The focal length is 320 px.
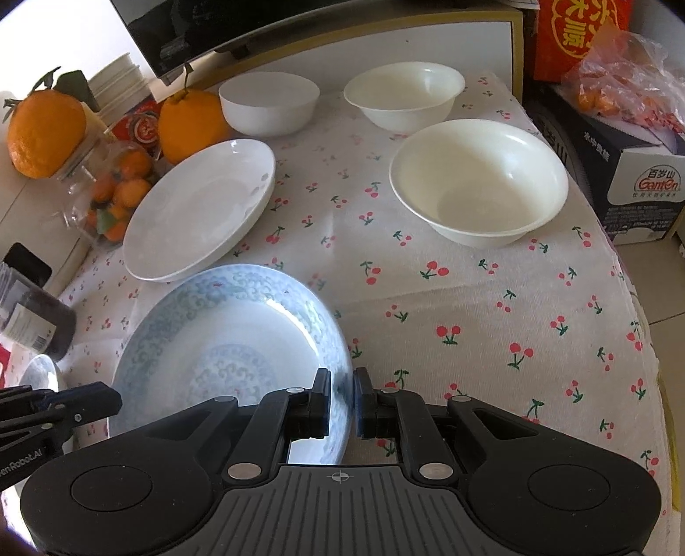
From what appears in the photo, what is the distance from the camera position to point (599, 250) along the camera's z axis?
0.556ft

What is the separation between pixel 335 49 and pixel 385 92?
4.40 inches

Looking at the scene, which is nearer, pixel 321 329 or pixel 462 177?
pixel 321 329

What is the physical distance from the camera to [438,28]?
1.011ft

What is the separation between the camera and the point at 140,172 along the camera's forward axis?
0.317 meters

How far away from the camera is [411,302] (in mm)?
194

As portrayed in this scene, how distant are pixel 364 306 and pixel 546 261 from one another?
122 mm

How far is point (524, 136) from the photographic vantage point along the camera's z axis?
0.622ft

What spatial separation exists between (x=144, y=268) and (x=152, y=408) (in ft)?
0.477

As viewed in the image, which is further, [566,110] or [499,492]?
[566,110]

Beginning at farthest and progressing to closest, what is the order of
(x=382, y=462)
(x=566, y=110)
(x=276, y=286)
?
(x=566, y=110) → (x=276, y=286) → (x=382, y=462)

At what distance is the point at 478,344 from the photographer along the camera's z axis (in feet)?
0.553

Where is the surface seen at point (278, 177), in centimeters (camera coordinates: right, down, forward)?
(-6.0, -9.7, 29.9)

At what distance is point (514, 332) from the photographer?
0.165 meters

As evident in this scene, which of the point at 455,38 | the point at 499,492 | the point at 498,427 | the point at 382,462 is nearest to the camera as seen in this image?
the point at 499,492

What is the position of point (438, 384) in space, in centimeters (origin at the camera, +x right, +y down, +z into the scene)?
(5.2, 5.7, 16.4)

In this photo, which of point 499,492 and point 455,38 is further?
point 455,38

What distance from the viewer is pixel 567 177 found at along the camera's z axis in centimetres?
15.9

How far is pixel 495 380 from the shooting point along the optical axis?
155mm

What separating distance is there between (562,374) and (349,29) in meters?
0.413

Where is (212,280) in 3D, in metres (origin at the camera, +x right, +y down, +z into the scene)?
(-0.080, 0.001, 0.191)

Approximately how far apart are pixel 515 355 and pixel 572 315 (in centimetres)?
4.5

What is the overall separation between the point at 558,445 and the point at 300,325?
14.1 cm
